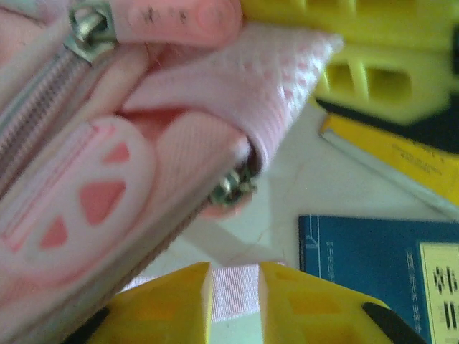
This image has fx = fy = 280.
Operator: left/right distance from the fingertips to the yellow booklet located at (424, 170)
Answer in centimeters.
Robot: 14.7 to the right
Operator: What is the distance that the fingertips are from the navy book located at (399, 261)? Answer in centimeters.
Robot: 15.5
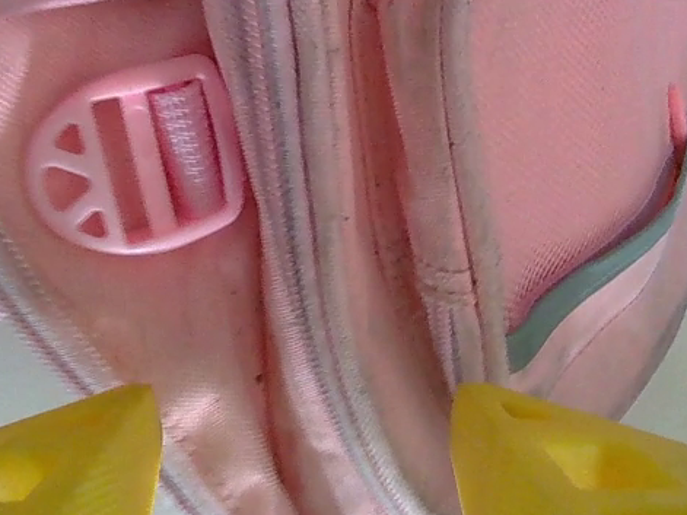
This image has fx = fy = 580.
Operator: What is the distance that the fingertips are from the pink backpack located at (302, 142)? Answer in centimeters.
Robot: 4.4
